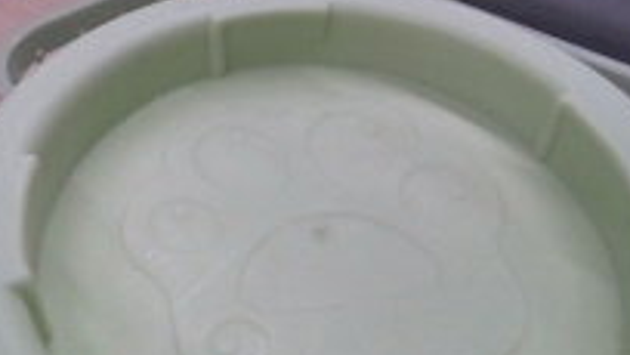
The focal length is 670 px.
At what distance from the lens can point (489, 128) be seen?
0.303 ft

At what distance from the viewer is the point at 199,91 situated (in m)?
0.092

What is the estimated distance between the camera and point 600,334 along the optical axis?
0.250ft

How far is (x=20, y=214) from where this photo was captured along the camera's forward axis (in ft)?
0.219

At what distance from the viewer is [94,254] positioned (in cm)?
7.6

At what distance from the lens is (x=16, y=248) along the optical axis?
64mm

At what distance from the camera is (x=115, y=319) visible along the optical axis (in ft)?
0.237

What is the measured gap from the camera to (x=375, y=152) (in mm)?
89

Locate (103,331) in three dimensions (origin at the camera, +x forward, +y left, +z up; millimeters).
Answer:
(71, 23, -16)

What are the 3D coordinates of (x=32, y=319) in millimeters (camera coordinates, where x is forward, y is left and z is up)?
(62, 27, -13)

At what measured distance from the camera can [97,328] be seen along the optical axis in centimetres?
7.1

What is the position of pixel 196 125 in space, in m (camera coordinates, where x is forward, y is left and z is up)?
(0.088, 0.016, 0.007)
